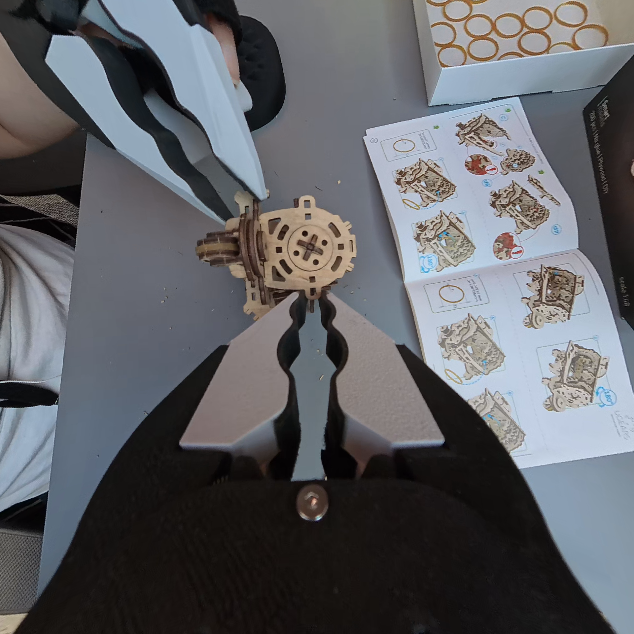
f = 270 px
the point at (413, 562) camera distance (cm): 4
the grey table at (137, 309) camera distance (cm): 24
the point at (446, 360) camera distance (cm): 21
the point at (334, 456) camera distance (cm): 20
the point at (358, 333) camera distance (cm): 10
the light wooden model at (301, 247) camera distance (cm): 14
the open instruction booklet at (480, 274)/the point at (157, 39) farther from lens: open instruction booklet at (480, 274)
